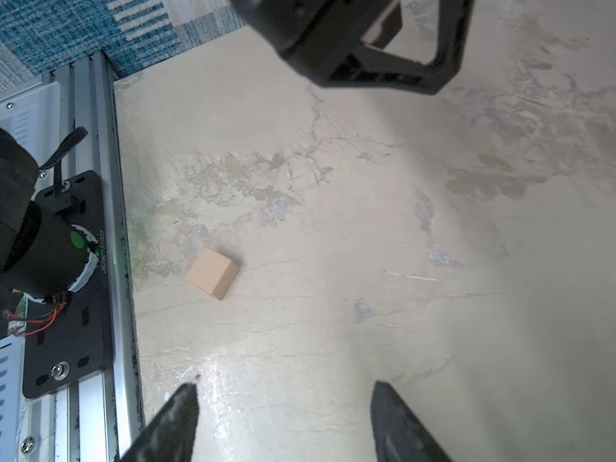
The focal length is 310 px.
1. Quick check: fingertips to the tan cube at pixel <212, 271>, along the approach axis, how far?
0.143 m
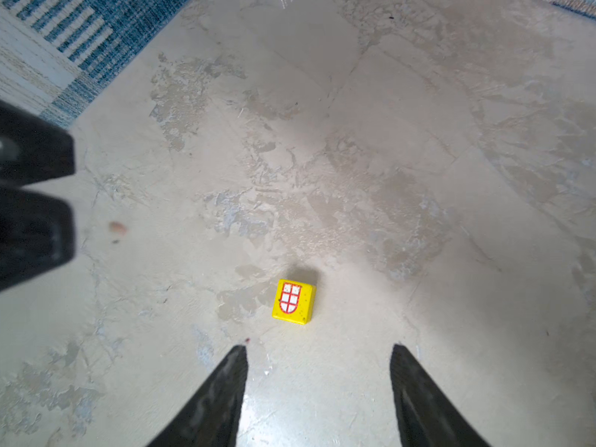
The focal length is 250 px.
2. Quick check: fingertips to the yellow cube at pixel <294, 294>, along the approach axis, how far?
0.094 m
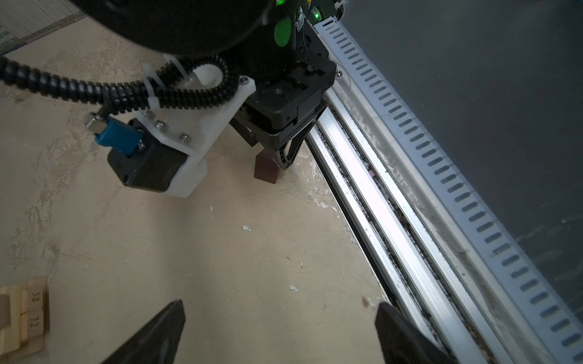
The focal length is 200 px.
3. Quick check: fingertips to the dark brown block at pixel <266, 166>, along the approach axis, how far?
0.173 m
